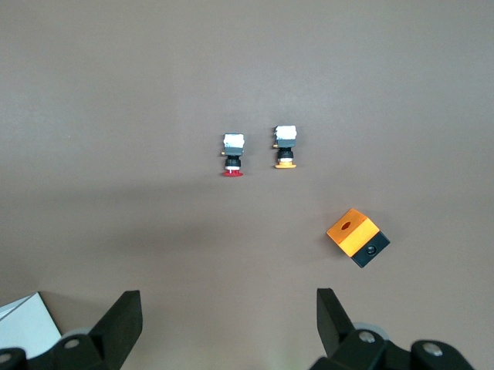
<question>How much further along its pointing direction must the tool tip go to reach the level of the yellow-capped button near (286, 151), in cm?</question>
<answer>~39.1cm</answer>
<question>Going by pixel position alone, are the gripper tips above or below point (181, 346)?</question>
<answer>above</answer>
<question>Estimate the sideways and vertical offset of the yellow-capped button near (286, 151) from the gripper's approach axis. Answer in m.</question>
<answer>0.083m to the right; 0.078m up</answer>
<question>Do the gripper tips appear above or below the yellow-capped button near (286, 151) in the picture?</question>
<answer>below</answer>
